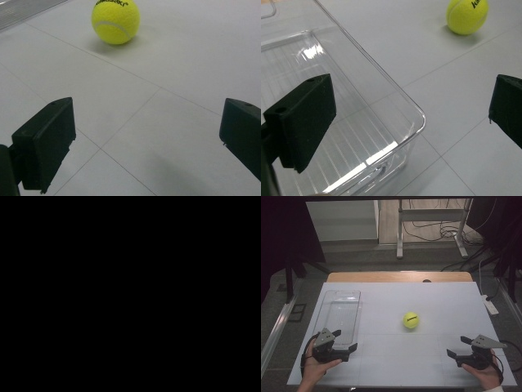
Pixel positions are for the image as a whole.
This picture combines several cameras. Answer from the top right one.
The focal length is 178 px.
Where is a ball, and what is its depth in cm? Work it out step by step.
Pixel: (467, 15)
Edge pixels: (446, 17), (486, 17)
Size in pixels = 486 - 446 = 40 px
Physical size: about 6.1 cm
Distance = focal length * physical size / size in pixels = 178 * 6.1 / 40 = 27.1 cm
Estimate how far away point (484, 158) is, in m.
0.177
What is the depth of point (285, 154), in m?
0.066
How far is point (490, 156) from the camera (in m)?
0.179
